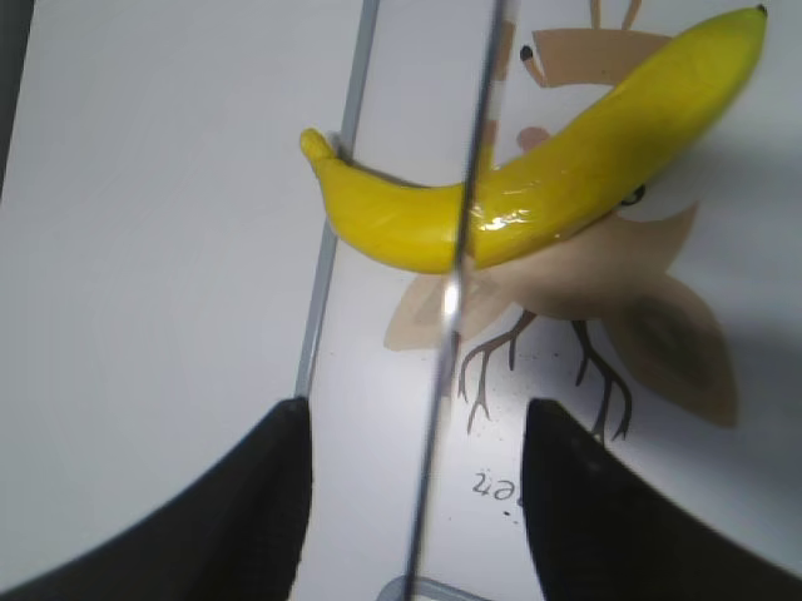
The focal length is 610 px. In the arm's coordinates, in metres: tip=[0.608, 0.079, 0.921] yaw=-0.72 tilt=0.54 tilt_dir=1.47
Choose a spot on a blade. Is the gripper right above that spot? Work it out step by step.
Blade: at (455, 288)
Spot straight below the gripper: (522, 386)
Offset right in the picture: about -0.028 m
Offset up in the picture: about 0.041 m
Picture right, in the arm's axes = (cos(yaw), sin(yaw)) = (cos(-0.72), sin(-0.72)) = (0.752, -0.659)
Picture up, in the arm's axes = (-sin(yaw), cos(yaw)) = (0.659, 0.752)
Move = offset right * picture right + offset up * picture up = -0.028 * (0.752, -0.659) + 0.041 * (0.659, 0.752) = (0.006, 0.049) m
Goal = tip + move = (0.608, 0.079) + (0.006, 0.049) = (0.614, 0.128) m
Distance to move = sqrt(0.006^2 + 0.049^2) = 0.049 m
Lined up (within 0.02 m)? 0.049 >= 0.02, so no
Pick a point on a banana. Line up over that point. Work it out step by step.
Banana: at (539, 199)
Spot straight below the gripper: (522, 386)
Offset right in the picture: about 0.012 m
Offset up in the picture: about 0.070 m
Picture right, in the arm's axes = (cos(yaw), sin(yaw)) = (cos(-0.72), sin(-0.72)) = (0.752, -0.659)
Picture up, in the arm's axes = (-sin(yaw), cos(yaw)) = (0.659, 0.752)
Move = offset right * picture right + offset up * picture up = 0.012 * (0.752, -0.659) + 0.070 * (0.659, 0.752) = (0.055, 0.045) m
Goal = tip + move = (0.608, 0.079) + (0.055, 0.045) = (0.663, 0.124) m
Distance to move = sqrt(0.055^2 + 0.045^2) = 0.071 m
Lined up before moving (within 0.02 m)? 0.071 >= 0.02, so no
